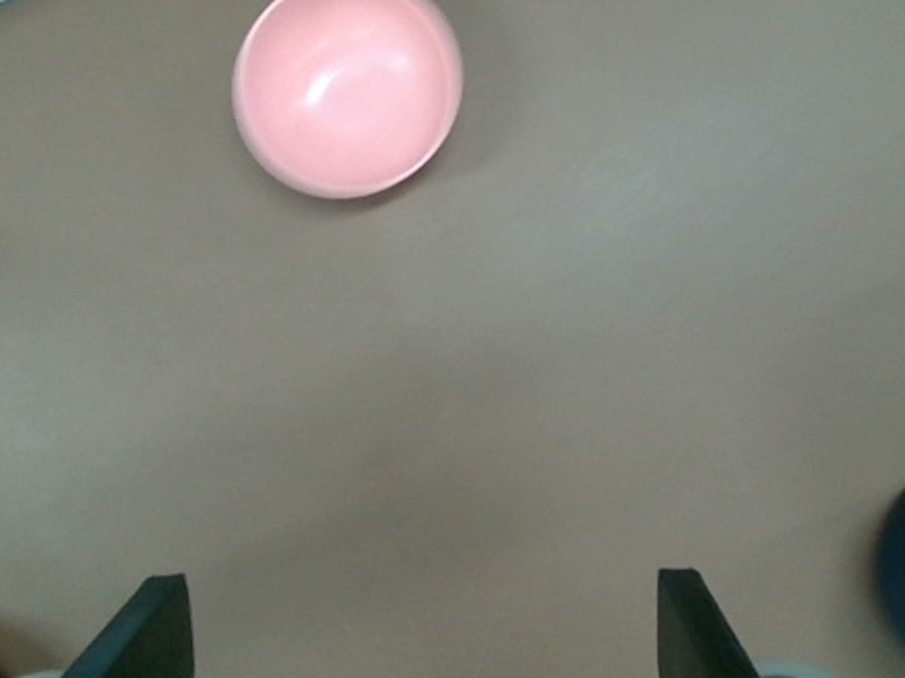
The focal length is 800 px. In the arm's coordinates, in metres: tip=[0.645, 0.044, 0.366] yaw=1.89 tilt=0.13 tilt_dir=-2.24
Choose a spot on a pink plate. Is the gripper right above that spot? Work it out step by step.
Pink plate: at (347, 80)
Spot straight below the gripper: (498, 383)
Gap right in the image ≈ -0.097 m
Gap up in the image ≈ 0.205 m
Image right, in the arm's axes = (cos(yaw), sin(yaw)) = (cos(1.89), sin(1.89)) = (-0.314, 0.949)
Image up, in the arm's axes = (-sin(yaw), cos(yaw)) = (-0.949, -0.314)
Move = gap right × image right + gap up × image up = -0.097 × (-0.314, 0.949) + 0.205 × (-0.949, -0.314) = (-0.164, -0.156) m
Goal = tip + move = (0.645, 0.044) + (-0.164, -0.156) = (0.481, -0.112) m
Distance to move = √((-0.164)² + (-0.156)²) = 0.226 m
Lined up (within 0.02 m)? 0.226 ≥ 0.02, so no
